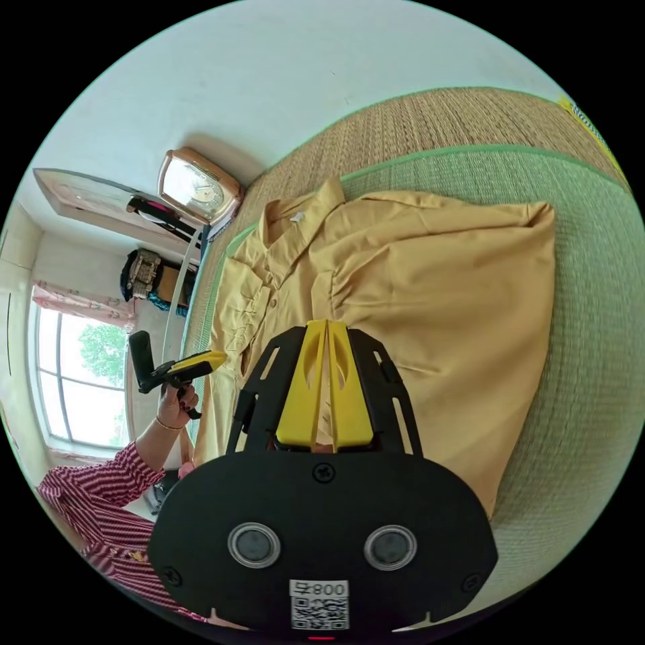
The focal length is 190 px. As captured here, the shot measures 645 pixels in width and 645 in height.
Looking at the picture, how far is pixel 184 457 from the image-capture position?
271.0cm

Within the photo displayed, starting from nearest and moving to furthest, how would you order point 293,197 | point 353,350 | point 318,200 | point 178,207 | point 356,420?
1. point 356,420
2. point 353,350
3. point 318,200
4. point 293,197
5. point 178,207

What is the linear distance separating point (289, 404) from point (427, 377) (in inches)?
5.93

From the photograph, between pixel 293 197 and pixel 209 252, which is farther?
pixel 209 252

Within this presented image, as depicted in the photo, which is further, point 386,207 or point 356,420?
point 386,207

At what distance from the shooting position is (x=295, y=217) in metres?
0.36

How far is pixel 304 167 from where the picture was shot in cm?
40.3

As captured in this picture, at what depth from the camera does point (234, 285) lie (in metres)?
0.49

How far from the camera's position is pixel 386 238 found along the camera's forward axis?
8.11 inches

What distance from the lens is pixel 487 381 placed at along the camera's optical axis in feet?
0.42

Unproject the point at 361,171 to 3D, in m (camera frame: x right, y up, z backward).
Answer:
(0.066, 0.279, -0.271)

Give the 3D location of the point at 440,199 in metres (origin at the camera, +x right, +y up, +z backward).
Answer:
(0.137, 0.150, -0.170)

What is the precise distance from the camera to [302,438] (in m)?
0.06

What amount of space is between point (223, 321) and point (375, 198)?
497 millimetres

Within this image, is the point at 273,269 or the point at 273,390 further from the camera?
the point at 273,269

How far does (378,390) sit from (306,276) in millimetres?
253

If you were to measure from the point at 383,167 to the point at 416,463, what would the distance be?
1.222ft

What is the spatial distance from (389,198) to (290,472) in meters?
0.29

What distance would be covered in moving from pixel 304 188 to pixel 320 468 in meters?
0.50

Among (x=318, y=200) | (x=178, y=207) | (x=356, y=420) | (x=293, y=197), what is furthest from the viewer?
(x=178, y=207)

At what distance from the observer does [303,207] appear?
1.157 ft

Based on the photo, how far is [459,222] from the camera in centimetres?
14.7

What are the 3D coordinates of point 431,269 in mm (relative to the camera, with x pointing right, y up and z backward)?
(112, 59, -175)
